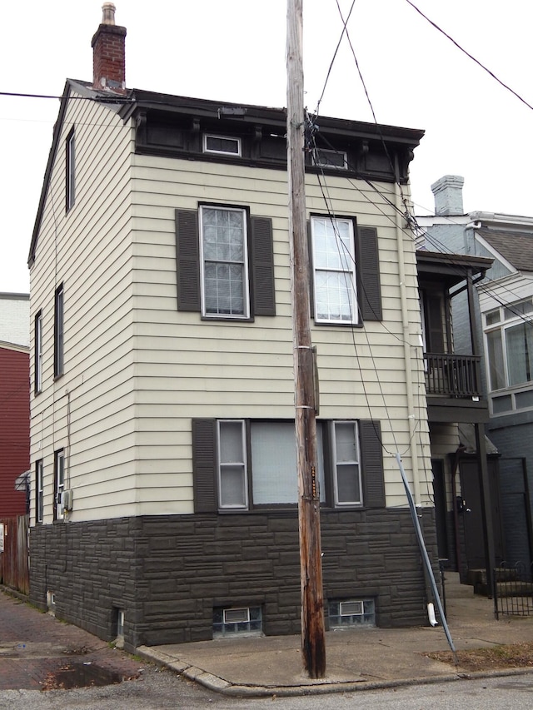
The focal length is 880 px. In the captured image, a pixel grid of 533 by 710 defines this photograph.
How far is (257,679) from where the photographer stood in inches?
387

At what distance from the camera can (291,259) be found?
34.2 ft

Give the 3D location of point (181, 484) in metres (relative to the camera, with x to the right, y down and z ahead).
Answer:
(-1.25, 1.92, 13.00)

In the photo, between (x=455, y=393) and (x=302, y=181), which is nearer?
(x=302, y=181)

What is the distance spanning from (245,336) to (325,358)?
140 centimetres

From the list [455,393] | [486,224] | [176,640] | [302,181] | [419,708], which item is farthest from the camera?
[486,224]

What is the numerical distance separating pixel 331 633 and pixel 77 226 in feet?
29.1

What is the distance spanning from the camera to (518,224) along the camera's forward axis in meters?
24.0

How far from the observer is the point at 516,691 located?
9250 mm

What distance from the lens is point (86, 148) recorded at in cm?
1658

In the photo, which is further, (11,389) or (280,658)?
(11,389)

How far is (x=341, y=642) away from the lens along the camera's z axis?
12250 mm

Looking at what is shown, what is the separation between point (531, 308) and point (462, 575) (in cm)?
637

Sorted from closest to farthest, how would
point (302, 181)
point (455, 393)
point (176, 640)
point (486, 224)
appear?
point (302, 181) < point (176, 640) < point (455, 393) < point (486, 224)

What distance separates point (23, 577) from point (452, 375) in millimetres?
11687

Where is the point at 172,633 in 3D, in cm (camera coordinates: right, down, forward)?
(-134, 398, 1255)

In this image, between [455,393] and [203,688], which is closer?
[203,688]

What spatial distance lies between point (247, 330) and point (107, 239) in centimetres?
297

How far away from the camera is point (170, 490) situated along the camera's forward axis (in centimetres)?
1293

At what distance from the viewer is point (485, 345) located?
72.5 ft

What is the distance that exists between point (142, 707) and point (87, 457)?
7081 mm

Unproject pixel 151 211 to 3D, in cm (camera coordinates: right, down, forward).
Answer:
(-178, -222, 1354)

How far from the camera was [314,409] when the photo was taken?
10102 millimetres
